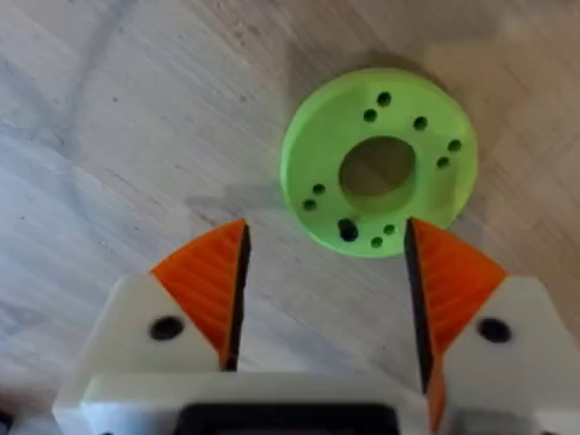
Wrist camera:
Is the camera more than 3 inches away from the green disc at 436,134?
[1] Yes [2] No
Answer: [1]
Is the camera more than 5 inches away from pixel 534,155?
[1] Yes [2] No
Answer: [1]
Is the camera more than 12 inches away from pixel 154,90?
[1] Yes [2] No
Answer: [2]
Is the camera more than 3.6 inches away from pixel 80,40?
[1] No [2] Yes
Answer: [2]
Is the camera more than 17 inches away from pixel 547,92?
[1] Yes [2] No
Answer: [2]
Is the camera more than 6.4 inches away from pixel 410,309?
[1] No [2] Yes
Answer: [2]
